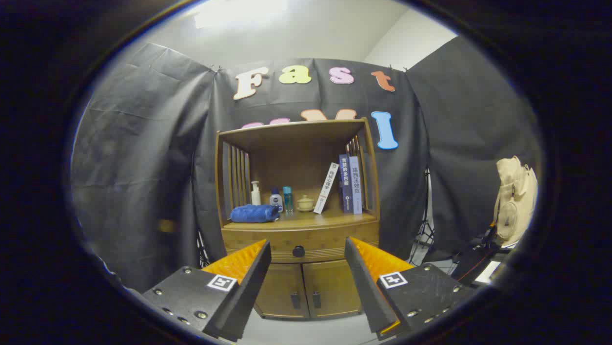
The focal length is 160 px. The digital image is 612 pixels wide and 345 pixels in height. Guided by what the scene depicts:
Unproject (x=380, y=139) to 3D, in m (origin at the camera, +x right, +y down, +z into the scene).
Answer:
(0.496, -0.258, 0.966)

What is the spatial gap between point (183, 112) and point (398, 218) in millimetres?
1638

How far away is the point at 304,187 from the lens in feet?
2.763

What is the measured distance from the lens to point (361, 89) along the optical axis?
1.007 meters

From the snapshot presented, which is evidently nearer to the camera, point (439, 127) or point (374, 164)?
point (374, 164)

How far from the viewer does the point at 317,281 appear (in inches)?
16.75

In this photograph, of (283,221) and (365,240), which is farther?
(283,221)

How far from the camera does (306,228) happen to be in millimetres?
472

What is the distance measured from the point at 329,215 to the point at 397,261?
546 millimetres

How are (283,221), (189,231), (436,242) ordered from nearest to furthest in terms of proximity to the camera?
(283,221), (189,231), (436,242)

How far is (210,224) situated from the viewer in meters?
0.791

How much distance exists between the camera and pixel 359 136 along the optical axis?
673mm

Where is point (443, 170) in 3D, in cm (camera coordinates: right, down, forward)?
(99.3, -3.2, 83.6)

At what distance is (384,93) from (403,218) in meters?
1.104

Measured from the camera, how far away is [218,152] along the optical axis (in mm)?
517

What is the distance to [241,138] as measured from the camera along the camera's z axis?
0.614 m

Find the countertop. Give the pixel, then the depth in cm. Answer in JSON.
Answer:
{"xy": [306, 220], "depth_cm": 55.8}

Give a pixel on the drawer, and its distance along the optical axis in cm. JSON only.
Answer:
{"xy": [299, 240], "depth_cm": 45.6}

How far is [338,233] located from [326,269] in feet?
0.499
